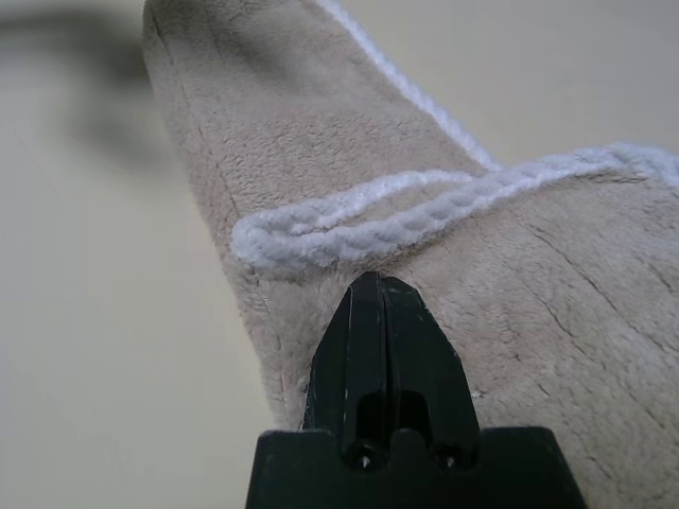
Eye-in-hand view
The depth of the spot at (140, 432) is 4.2 inches.
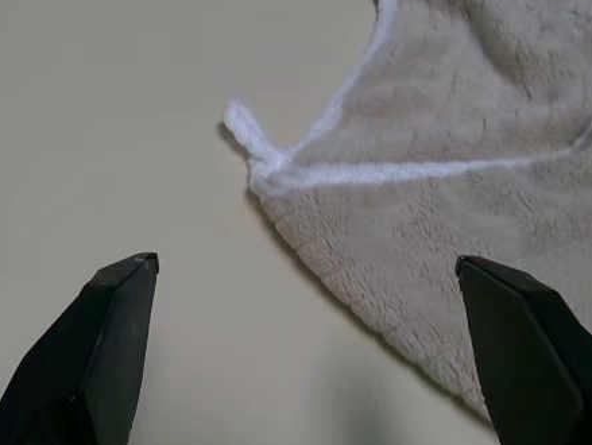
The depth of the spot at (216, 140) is 10.5 inches.
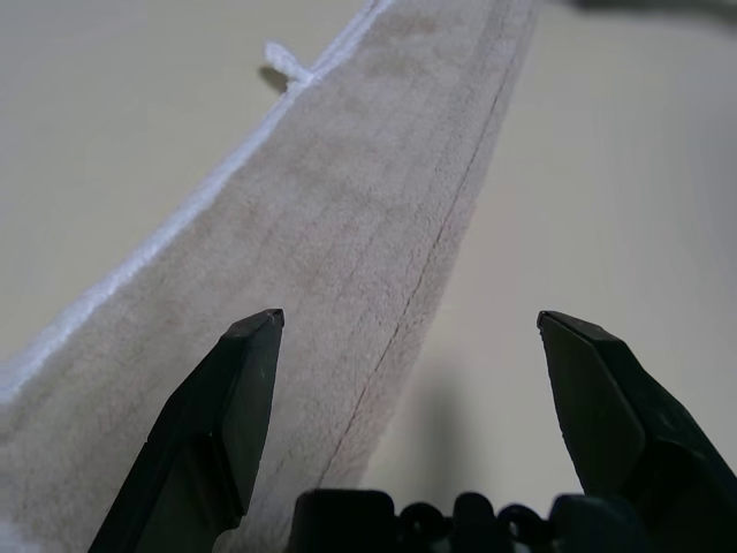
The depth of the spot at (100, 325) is 7.3 inches.
